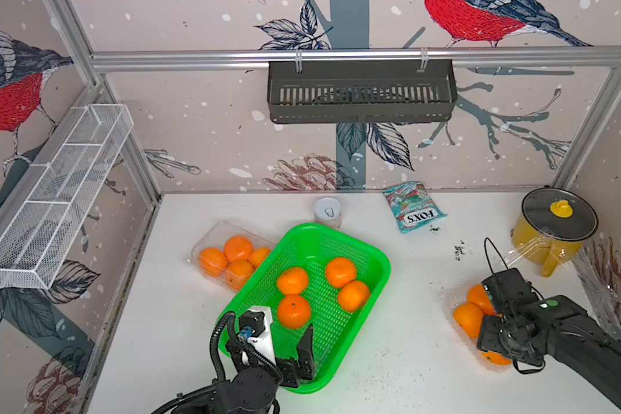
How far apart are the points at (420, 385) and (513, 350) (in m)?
0.241
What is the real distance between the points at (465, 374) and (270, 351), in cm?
47.9
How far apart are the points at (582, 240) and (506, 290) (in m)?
0.414
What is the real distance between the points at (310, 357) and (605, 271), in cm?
81.7
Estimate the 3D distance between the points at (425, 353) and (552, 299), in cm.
36.6
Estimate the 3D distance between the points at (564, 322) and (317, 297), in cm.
55.4
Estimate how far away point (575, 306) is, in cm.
60.8
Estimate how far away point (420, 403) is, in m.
0.852
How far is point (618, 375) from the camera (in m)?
0.494
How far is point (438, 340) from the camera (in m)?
0.943
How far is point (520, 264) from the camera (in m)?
0.984
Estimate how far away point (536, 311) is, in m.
0.604
